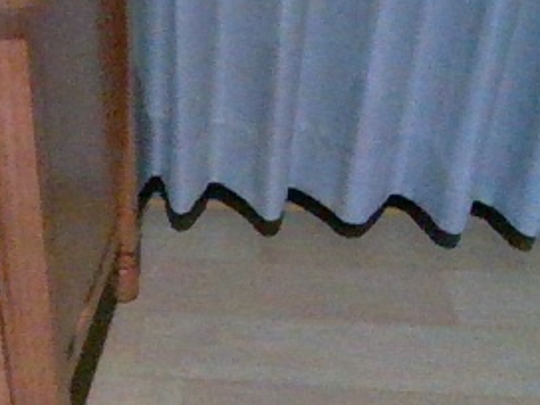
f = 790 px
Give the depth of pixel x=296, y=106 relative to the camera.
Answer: Roughly 109.3 centimeters.
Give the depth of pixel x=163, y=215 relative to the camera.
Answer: Roughly 119.0 centimeters.
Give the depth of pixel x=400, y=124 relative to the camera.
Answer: Roughly 111.7 centimeters.
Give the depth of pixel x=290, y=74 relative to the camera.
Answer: Roughly 102.4 centimeters.
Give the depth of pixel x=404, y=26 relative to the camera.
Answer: Roughly 102.8 centimeters.
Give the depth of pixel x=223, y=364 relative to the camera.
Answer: Roughly 91.4 centimeters.
